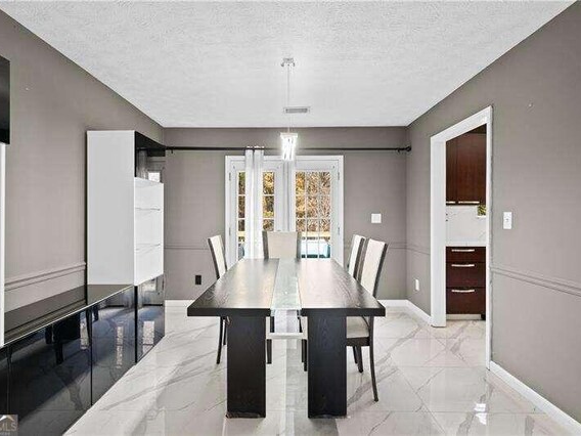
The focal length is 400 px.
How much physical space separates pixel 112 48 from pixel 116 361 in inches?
91.9

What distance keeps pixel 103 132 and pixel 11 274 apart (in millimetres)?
1426

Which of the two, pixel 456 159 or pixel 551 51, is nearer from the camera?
pixel 551 51

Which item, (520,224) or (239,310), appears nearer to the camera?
(239,310)

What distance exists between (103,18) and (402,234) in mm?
4399

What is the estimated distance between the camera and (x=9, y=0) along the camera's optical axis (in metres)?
2.29

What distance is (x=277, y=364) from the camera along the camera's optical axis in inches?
134

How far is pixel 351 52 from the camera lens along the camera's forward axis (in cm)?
304

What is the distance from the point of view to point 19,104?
2581 mm

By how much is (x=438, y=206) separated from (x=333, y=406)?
2835 mm

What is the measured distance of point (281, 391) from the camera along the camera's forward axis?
2.89m

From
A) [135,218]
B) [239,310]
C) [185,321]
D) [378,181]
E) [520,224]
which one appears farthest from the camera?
[378,181]

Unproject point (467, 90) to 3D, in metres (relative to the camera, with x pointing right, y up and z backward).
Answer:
(1.63, 1.17, -3.72)

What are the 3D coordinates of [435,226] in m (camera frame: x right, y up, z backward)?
(1.64, -0.10, -4.59)

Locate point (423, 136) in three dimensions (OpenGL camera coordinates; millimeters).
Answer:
(1620, 987, -4918)

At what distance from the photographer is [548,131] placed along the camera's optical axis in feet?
8.67

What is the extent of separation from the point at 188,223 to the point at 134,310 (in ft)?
7.70

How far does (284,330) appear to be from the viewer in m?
2.95

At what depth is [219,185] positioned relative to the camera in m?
5.58

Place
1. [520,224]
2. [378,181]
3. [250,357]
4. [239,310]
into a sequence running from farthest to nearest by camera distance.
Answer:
[378,181]
[520,224]
[250,357]
[239,310]

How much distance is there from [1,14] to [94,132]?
112 cm

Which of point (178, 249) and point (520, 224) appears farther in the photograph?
point (178, 249)

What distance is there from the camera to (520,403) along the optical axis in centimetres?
277
